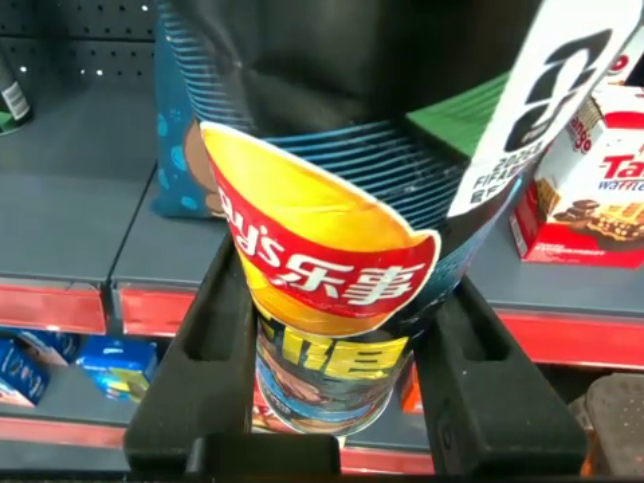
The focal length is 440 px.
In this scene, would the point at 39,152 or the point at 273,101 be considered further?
the point at 39,152

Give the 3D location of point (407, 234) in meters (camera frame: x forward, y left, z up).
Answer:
(0.061, -0.012, 0.001)

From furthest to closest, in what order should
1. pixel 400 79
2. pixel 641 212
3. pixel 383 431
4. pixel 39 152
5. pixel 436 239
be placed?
pixel 383 431
pixel 39 152
pixel 641 212
pixel 436 239
pixel 400 79

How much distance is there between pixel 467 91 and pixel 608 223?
0.337m

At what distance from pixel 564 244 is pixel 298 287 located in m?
0.329

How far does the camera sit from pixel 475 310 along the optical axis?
9.6cm

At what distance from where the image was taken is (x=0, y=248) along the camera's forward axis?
1.149 feet

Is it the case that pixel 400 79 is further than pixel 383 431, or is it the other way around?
pixel 383 431

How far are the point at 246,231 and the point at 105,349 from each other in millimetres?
619

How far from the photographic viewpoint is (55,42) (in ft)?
1.490

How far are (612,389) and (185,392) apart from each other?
405 mm

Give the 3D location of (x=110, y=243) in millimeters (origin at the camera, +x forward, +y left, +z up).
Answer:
(356, 174, -2)

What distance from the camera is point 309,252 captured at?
65 millimetres

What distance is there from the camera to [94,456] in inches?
28.18

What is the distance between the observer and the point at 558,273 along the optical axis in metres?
0.357

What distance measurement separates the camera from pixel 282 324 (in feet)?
0.284

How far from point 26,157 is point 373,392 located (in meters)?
0.446

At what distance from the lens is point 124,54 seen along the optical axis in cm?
45.2

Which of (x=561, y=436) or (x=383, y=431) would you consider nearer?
(x=561, y=436)

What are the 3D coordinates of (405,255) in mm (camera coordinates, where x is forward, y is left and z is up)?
(65, -12, -2)

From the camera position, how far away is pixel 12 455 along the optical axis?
0.740 metres

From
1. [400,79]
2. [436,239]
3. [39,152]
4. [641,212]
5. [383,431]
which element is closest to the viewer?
[400,79]

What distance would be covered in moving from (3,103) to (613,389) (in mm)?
618
